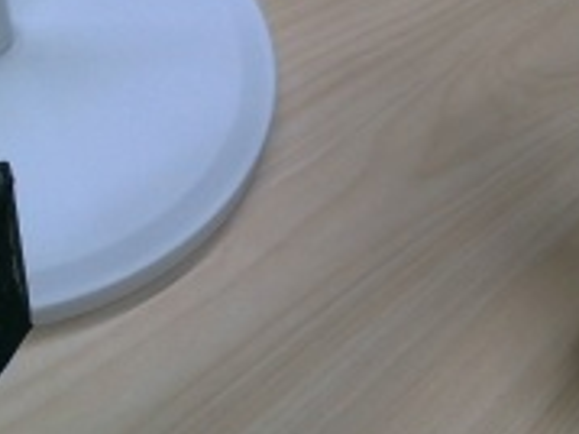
depth of the spot at (24, 228): 22 cm
the spot at (289, 257) distance from viewpoint: 24 cm
depth to the spot at (185, 208): 23 cm
sensor-to-spot at (234, 118) distance: 26 cm
estimated depth of the spot at (263, 111): 26 cm
measured depth of the spot at (363, 312): 24 cm
